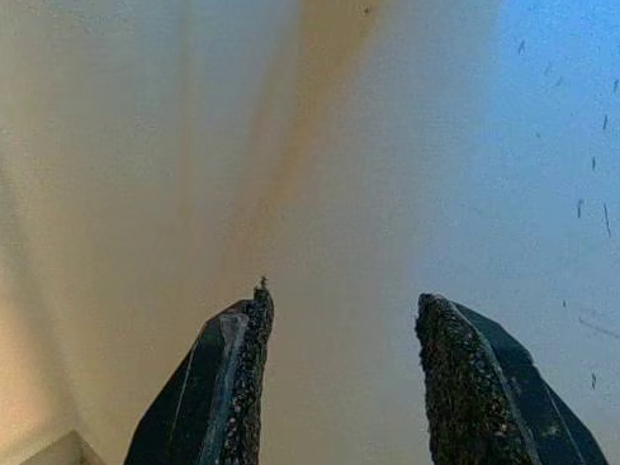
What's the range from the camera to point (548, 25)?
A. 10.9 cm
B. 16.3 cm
B
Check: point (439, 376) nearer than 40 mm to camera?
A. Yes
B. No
B
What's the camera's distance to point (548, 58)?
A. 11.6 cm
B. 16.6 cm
B
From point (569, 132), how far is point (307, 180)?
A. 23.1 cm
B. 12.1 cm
B
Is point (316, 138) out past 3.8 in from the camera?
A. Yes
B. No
A
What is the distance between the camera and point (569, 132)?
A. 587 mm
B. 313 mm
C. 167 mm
C
